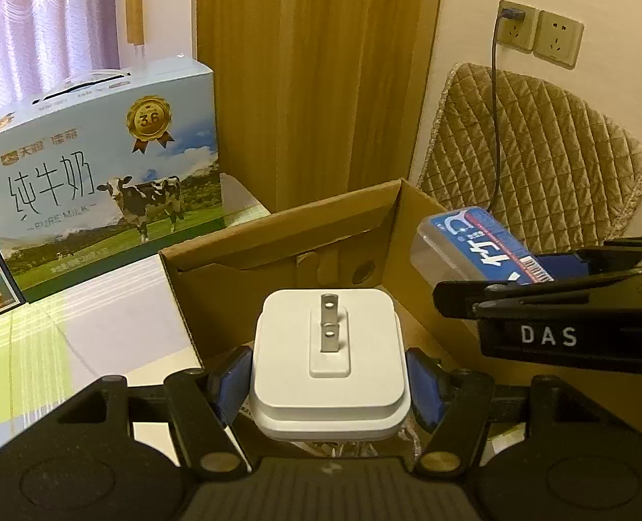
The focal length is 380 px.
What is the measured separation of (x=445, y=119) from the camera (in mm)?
659

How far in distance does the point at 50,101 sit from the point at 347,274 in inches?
13.66

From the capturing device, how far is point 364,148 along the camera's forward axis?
74.4 cm

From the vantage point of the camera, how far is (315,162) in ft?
2.241

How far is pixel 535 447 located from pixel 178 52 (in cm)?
61.3

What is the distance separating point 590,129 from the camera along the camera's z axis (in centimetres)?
45.0

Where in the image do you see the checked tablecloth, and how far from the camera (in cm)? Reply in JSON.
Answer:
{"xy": [31, 344], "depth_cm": 30.4}

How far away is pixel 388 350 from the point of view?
13.4 cm

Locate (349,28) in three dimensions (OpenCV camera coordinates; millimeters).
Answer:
(45, -389, 546)

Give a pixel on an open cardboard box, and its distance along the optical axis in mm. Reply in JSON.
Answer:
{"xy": [283, 239], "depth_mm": 276}

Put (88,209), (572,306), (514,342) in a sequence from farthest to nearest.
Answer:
(88,209), (514,342), (572,306)

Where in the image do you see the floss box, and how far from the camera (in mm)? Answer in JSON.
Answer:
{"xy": [475, 243], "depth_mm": 188}

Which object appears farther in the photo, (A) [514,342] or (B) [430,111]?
(B) [430,111]

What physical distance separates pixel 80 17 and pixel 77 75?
0.634 feet

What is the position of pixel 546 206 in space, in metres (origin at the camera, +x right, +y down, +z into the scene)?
(0.381, -0.092, 0.552)

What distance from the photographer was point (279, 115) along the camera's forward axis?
22.61 inches

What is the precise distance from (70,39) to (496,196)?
124.0 cm

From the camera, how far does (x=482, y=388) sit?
0.282 ft

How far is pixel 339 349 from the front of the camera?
0.133m

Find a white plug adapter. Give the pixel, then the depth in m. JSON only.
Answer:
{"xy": [328, 359], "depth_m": 0.129}
